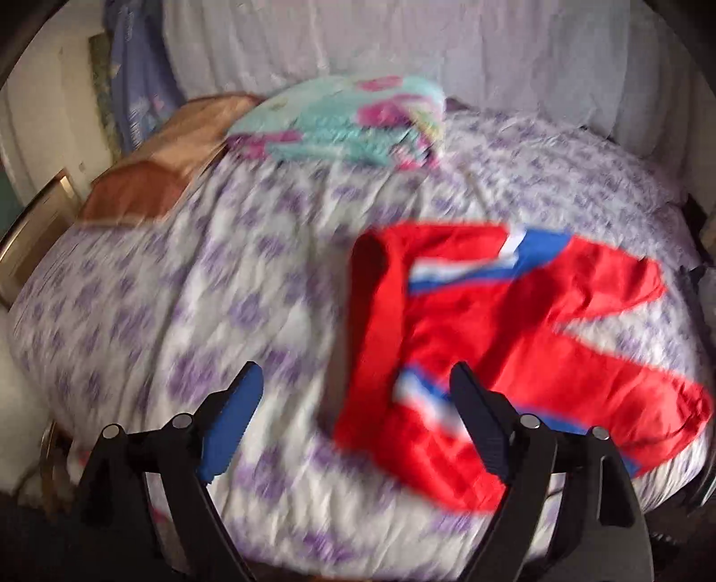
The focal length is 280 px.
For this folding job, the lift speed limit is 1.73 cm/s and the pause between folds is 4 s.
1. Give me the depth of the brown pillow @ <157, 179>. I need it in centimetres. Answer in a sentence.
It's about 40.3 cm away.
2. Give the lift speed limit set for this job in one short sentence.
The lift speed limit is 1.73 cm/s.
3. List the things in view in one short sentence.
In view are a bed with a floral sheet, a red garment, a brown pillow, a folded blanket, curtains, part of a chair and two black gripper jaws.
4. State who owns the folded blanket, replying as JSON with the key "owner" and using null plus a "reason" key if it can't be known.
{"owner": null, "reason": "The photo can't show who owns the blanket."}
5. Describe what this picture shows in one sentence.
A two-part gripper is held over a bed with a purple-flowered sheet, where a red garment with blue and white stripes is laid out in front of a pillow and a folded blanket.
